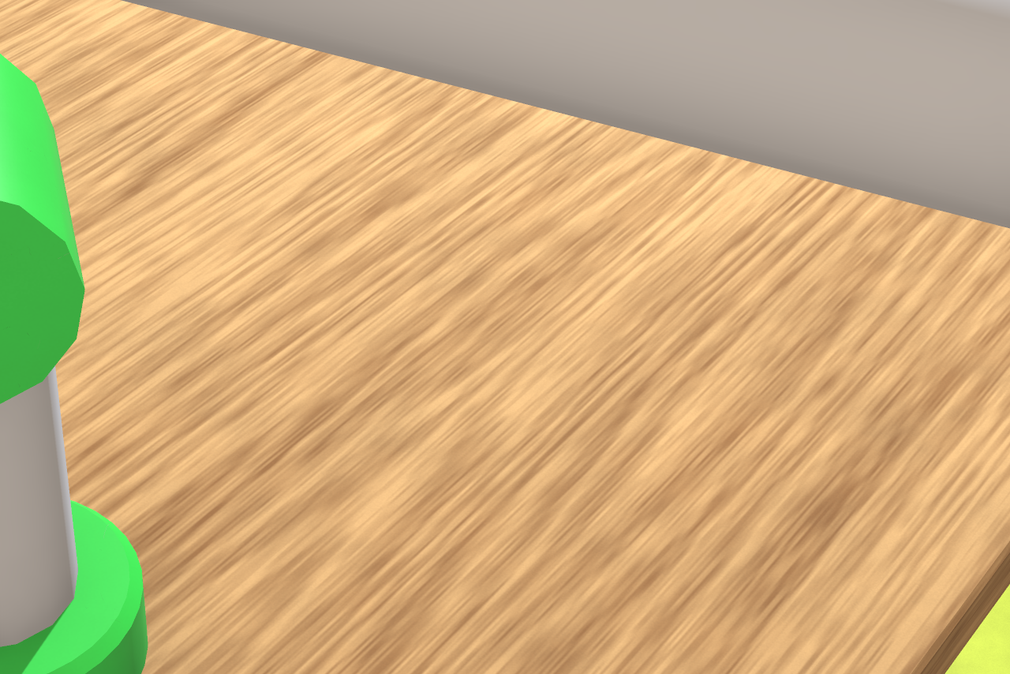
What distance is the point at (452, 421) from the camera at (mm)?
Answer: approximately 793 millimeters
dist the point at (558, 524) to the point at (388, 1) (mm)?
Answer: approximately 337 millimeters
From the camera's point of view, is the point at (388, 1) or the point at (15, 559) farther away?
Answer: the point at (15, 559)
